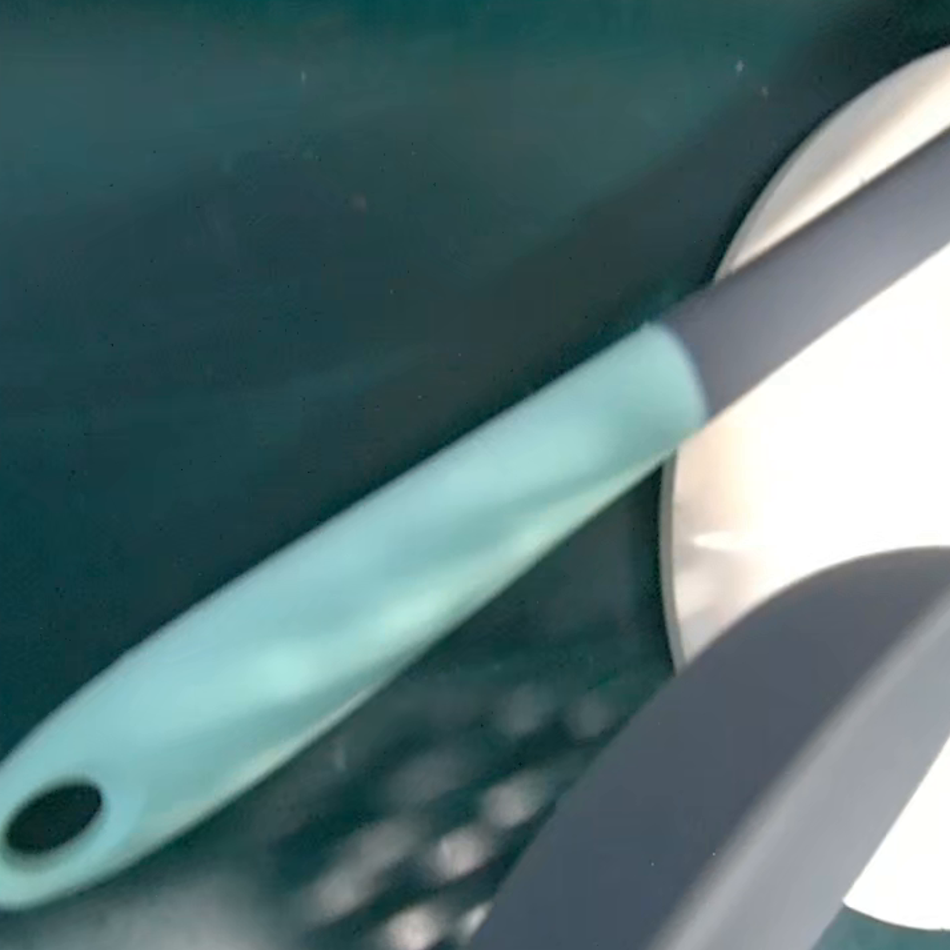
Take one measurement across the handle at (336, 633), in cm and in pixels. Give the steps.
Real span ≈ 2.2 cm
Opposite edges: (280, 552), (374, 689)
Span in pixels = √((374 − 280)² + (689 − 552)²) = 166 px
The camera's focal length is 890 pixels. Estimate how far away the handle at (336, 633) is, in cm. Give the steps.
Distance = focal length × real span / span in pixels = 890 × 2.2 / 166 = 11.8 cm
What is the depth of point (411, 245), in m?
0.12
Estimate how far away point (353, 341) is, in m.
0.12
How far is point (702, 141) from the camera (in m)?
0.13
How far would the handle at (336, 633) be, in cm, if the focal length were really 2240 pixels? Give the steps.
Distance = focal length × real span / span in pixels = 2240 × 2.2 / 166 = 29.7 cm
